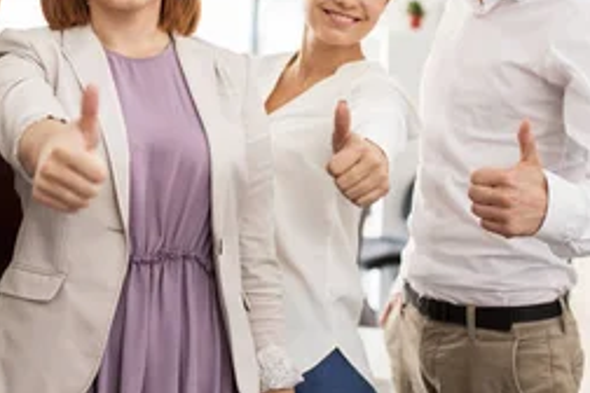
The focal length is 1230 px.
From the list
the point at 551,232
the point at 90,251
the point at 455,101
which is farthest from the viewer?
the point at 455,101

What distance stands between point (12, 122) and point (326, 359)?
0.64 m

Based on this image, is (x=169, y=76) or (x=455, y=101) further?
(x=455, y=101)

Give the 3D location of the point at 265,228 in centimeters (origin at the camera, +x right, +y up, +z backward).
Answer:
(-4, -4, -163)

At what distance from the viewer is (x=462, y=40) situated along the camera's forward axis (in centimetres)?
220

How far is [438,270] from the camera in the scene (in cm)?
218

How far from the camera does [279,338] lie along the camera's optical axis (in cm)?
165

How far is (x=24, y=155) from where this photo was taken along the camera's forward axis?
137cm

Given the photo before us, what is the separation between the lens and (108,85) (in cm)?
150

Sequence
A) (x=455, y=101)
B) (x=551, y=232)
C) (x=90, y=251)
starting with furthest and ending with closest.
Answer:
1. (x=455, y=101)
2. (x=551, y=232)
3. (x=90, y=251)

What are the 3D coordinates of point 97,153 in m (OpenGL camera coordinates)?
(-0.22, 0.05, -1.35)

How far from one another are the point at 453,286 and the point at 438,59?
418mm

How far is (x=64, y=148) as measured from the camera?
51.0 inches

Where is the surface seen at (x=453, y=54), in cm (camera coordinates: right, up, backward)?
(28, 25, -221)

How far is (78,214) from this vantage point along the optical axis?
1449 millimetres

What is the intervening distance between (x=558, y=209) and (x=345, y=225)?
0.31 metres

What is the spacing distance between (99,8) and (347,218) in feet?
1.75

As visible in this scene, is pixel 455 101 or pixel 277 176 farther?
pixel 455 101

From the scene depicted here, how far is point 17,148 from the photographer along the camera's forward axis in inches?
54.7

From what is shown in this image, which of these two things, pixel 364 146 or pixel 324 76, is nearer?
pixel 364 146

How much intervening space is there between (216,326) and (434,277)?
0.72 m

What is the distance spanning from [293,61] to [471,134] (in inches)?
13.3

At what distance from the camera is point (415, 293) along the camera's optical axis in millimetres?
2258
